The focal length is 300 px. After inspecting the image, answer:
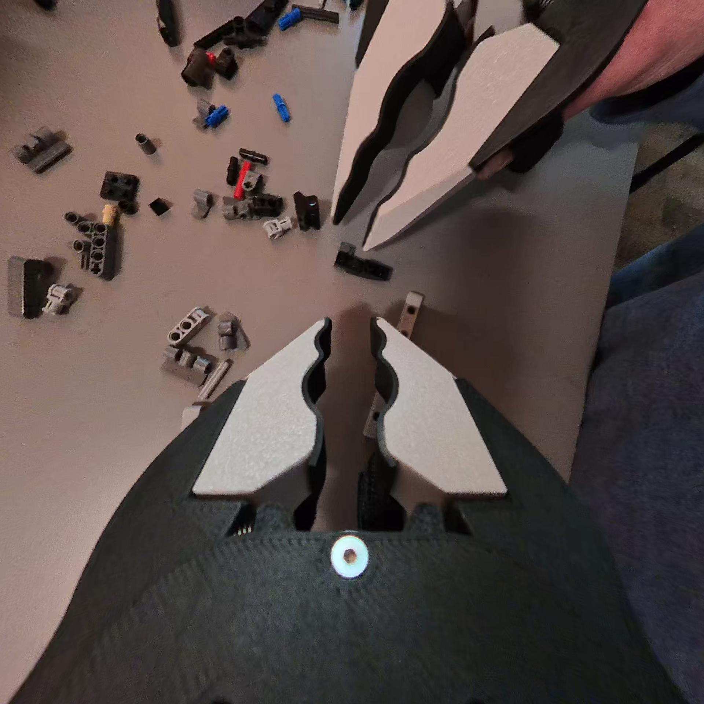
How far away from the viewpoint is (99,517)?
14.9cm

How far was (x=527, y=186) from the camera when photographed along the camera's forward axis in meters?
0.198

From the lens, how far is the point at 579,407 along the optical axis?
7.09 inches

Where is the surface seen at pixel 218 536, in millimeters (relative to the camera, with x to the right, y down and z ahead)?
(-25, 35, 55)

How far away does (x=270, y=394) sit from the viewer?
3.48 inches

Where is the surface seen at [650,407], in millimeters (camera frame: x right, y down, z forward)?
(142, 27, 140)

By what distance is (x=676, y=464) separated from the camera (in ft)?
0.401

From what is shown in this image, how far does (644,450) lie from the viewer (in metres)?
0.136

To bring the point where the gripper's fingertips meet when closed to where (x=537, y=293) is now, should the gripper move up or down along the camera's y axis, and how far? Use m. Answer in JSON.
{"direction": "up", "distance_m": 0.022}

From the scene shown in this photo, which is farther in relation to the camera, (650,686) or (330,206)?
(330,206)

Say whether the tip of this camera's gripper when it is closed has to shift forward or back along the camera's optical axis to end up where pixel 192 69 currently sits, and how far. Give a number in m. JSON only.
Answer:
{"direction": "forward", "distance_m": 0.028}

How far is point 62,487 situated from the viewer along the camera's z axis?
0.149m

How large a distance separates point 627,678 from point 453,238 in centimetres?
19.1

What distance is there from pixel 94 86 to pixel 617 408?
35.5cm

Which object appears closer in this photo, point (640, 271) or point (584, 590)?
point (584, 590)

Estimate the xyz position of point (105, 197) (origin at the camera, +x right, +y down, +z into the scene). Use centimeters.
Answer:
(-14.2, -8.9, 17.0)

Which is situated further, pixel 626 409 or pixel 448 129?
pixel 626 409

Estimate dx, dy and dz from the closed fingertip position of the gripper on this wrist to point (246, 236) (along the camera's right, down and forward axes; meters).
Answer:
(-0.063, -0.053, 0.025)

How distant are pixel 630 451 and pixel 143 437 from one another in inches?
9.65

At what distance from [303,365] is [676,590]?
0.166 meters

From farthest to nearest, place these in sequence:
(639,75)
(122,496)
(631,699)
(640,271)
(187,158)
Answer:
(640,271), (187,158), (122,496), (639,75), (631,699)

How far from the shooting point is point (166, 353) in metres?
0.156

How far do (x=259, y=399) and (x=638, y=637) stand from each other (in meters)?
0.087

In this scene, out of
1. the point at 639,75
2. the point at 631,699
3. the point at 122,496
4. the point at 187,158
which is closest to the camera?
the point at 631,699

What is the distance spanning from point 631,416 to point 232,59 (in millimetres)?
304

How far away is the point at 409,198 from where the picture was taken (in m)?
0.137

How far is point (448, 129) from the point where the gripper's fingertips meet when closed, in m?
0.090
